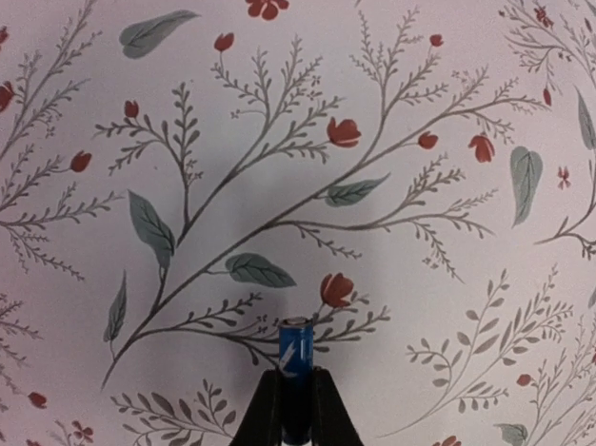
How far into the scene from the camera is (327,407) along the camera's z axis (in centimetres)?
7.1

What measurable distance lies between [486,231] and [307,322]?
2.95 inches

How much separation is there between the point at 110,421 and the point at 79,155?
0.108m

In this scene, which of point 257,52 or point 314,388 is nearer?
point 314,388

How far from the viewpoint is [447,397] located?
10.9 cm

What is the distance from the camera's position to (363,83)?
0.107m

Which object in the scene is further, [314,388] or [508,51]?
[508,51]

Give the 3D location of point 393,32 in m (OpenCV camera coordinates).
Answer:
(0.037, -0.073, 0.107)

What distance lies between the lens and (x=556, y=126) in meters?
0.112

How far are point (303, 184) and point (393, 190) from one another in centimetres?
3.1

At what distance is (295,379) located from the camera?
0.290ft

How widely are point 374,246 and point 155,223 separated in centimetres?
7.5

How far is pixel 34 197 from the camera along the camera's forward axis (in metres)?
0.100

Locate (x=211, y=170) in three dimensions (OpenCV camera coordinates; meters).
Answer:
(-0.029, -0.017, 0.104)

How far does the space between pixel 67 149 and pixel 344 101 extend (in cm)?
10.6

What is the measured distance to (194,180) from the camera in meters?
0.104

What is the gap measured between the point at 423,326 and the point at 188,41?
136 millimetres

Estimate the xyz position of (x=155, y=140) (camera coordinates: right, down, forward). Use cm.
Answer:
(-4.9, -2.9, 10.3)

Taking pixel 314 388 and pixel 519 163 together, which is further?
pixel 519 163

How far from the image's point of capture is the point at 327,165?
0.348 ft

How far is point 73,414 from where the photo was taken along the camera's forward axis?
101mm
